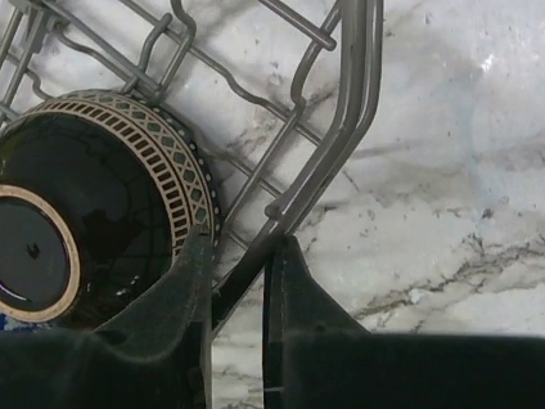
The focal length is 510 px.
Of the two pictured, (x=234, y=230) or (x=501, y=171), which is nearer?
(x=501, y=171)

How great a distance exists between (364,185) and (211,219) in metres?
0.066

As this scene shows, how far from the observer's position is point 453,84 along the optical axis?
0.635ft

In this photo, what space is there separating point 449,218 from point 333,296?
6.1 centimetres

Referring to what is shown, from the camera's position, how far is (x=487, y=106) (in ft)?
0.628

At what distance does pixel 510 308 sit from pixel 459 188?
2.10 inches

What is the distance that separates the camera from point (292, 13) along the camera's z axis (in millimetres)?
206

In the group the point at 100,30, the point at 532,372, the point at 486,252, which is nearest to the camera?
the point at 532,372

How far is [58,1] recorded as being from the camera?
0.238 metres

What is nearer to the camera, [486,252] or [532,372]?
[532,372]

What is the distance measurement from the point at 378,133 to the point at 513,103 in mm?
52

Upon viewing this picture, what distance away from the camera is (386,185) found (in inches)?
8.26

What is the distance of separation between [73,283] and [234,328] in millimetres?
92

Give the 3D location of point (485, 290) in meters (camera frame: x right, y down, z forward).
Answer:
(0.087, 0.035, 0.207)

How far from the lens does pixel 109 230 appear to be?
0.589ft

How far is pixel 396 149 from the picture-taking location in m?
0.205

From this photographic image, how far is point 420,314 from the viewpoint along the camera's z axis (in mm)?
218

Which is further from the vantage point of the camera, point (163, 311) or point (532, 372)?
point (163, 311)

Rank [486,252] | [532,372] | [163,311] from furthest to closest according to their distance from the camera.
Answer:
[486,252] > [163,311] > [532,372]

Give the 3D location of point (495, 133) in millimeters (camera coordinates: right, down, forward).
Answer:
(86, -28, 193)

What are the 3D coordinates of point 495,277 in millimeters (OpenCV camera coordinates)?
(90, 29, 205)

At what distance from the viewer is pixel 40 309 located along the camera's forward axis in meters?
0.187

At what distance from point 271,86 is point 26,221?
11.1 cm
